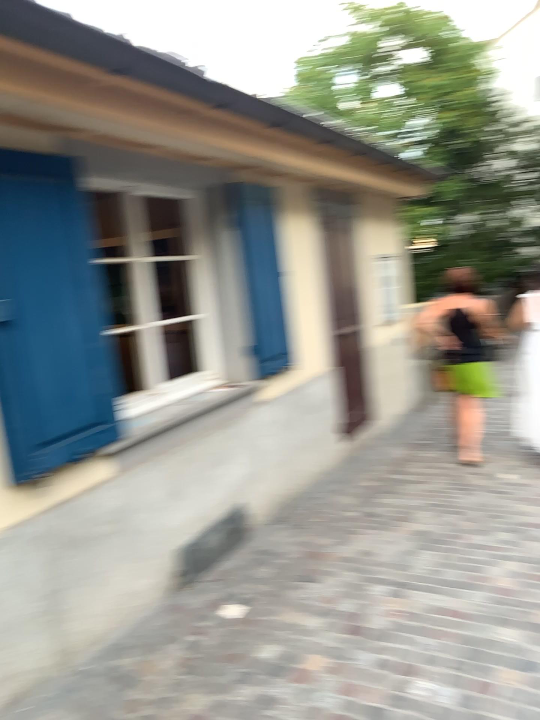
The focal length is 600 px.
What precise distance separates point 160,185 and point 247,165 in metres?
0.76

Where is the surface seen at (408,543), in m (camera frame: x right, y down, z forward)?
(0.81, 1.09, 3.56)

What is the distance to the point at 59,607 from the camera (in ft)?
8.00

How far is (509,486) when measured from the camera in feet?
14.5

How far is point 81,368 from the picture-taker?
2.57 meters

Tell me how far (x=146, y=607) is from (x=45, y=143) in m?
2.16

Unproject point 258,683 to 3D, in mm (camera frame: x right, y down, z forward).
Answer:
(-48, 1272, 2346)

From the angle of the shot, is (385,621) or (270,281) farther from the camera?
(270,281)

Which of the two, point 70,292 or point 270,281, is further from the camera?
point 270,281

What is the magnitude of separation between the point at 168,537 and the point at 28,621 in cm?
91

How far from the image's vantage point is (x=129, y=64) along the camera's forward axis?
2295 millimetres

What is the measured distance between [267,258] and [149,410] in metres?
1.52

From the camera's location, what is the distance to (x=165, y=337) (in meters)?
3.64

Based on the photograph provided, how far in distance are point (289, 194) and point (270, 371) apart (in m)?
1.50

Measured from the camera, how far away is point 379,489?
14.9ft

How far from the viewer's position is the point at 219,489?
358 centimetres

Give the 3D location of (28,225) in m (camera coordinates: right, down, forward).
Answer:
(-0.95, -0.52, 2.35)

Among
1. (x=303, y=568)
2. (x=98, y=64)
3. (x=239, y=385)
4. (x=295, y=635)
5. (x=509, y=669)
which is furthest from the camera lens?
(x=239, y=385)

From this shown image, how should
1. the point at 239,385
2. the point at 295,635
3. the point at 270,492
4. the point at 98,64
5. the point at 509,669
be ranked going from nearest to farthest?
1. the point at 98,64
2. the point at 509,669
3. the point at 295,635
4. the point at 239,385
5. the point at 270,492

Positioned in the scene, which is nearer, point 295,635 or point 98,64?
point 98,64

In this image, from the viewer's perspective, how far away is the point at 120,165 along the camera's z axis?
296 centimetres

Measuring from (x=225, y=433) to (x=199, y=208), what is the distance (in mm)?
1414

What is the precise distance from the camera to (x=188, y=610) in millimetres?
2914
